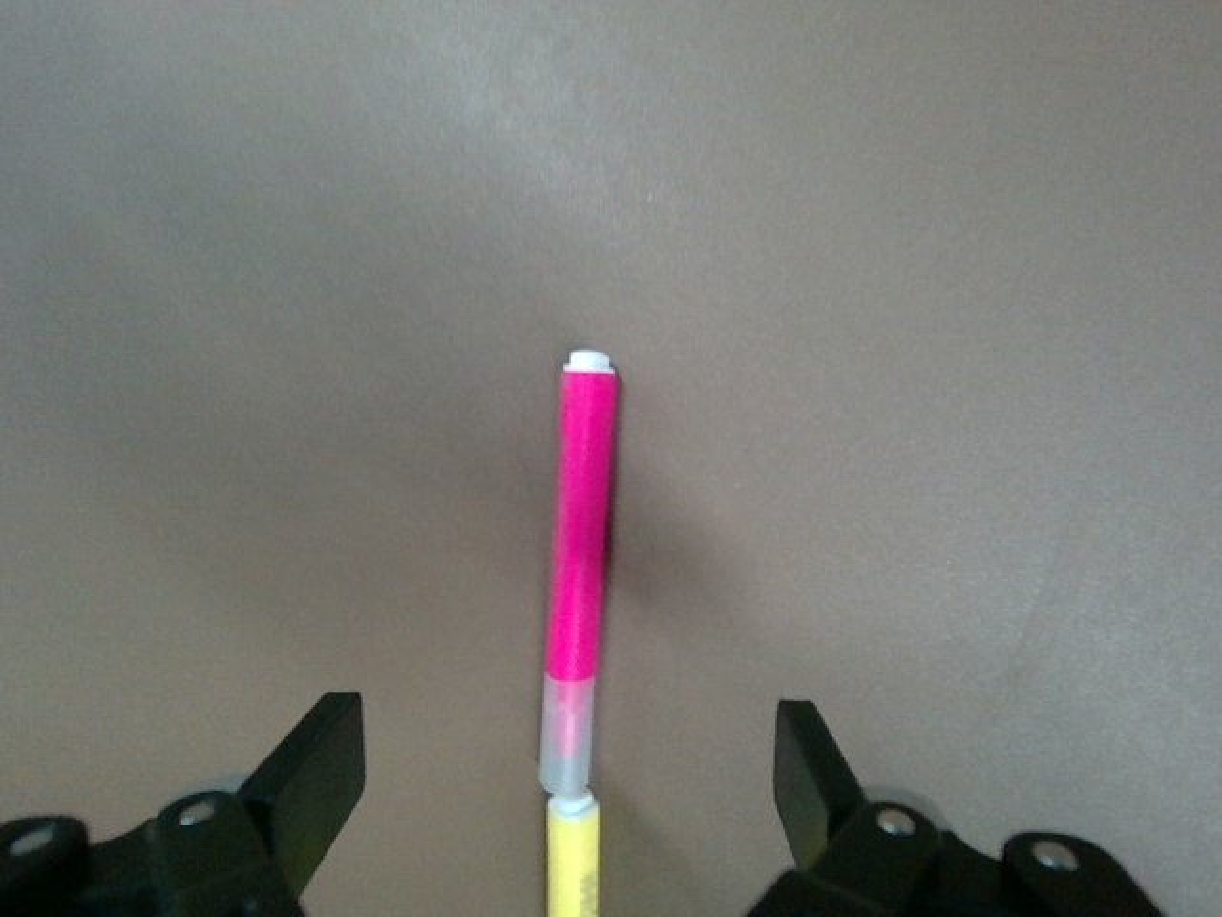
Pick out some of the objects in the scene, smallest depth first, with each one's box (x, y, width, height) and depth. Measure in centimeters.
1. pink marker: [540, 350, 77, 447], 21.2 cm
2. yellow marker: [548, 793, 52, 124], 22.3 cm

